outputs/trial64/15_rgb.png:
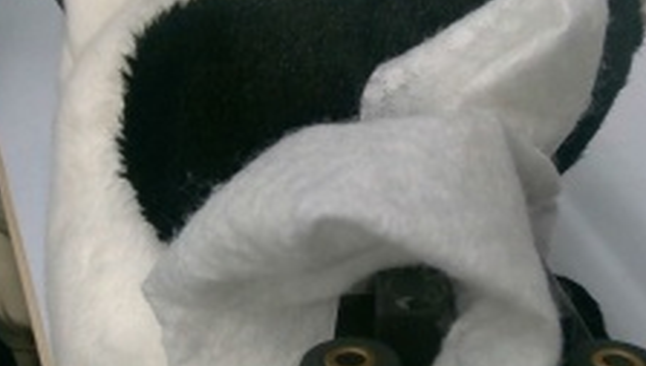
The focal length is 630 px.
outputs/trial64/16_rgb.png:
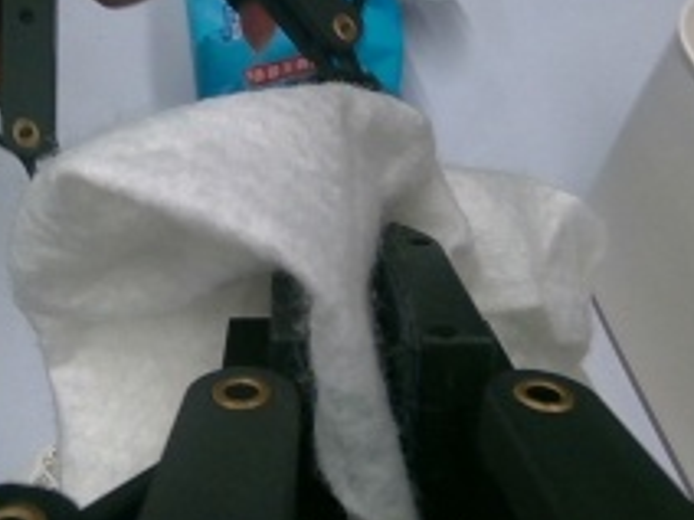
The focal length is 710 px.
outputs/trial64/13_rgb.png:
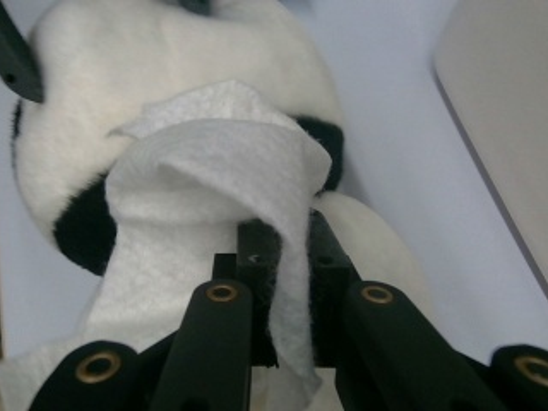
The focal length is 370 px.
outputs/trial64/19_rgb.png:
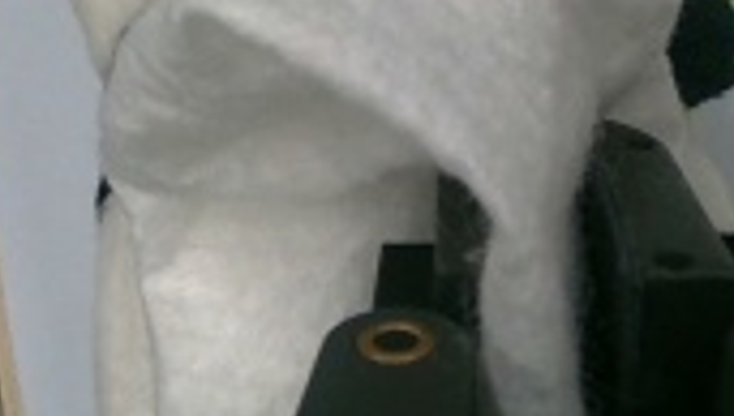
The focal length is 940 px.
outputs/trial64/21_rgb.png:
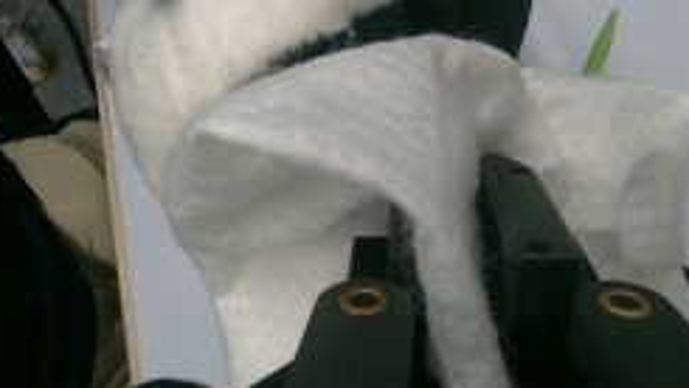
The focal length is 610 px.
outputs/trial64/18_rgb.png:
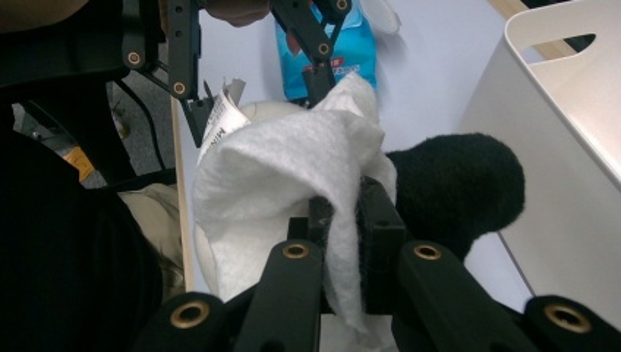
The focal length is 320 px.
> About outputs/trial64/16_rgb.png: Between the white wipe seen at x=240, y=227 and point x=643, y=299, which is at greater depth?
Point x=643, y=299.
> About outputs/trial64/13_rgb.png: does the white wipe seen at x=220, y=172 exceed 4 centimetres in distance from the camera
Yes.
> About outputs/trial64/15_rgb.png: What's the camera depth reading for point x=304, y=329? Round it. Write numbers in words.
Ten centimetres.
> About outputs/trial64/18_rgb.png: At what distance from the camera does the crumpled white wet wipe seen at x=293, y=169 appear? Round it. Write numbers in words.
Eight centimetres.
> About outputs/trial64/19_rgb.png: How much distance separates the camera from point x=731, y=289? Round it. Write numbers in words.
Seven centimetres.
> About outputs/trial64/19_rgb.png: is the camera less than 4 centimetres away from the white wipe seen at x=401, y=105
No.
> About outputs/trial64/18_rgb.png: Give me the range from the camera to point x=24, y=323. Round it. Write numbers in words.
Twenty-nine centimetres.
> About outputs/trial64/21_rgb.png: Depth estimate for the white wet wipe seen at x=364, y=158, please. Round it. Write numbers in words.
Eight centimetres.
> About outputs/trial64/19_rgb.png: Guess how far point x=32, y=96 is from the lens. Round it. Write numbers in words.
Thirty centimetres.
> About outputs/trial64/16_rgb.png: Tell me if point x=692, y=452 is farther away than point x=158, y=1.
No.
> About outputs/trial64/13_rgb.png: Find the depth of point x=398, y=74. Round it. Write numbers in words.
Twenty-seven centimetres.
